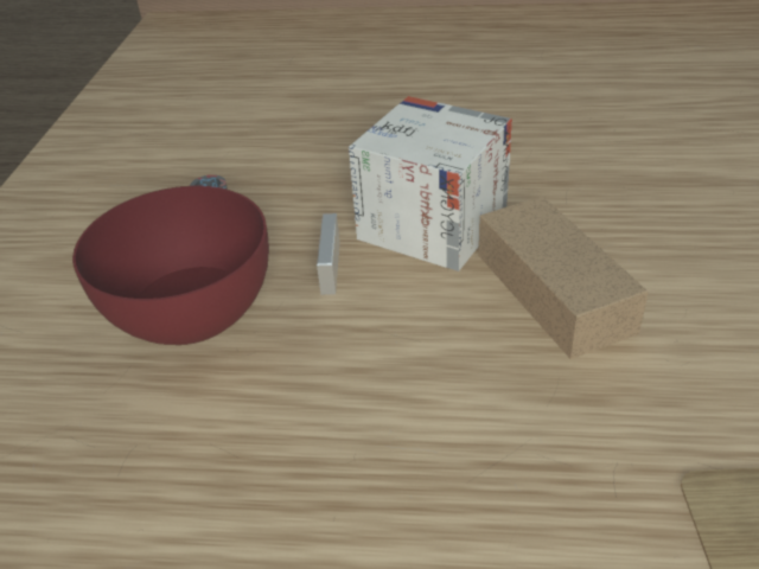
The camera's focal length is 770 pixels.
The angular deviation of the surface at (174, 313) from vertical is 5°.
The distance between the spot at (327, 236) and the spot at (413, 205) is 7.3 centimetres.
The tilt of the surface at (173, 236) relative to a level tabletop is 66°.
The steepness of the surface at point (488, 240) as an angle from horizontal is 90°.
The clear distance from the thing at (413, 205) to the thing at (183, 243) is 8.3 centimetres.
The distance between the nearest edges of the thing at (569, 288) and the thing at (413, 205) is 0.5 centimetres.
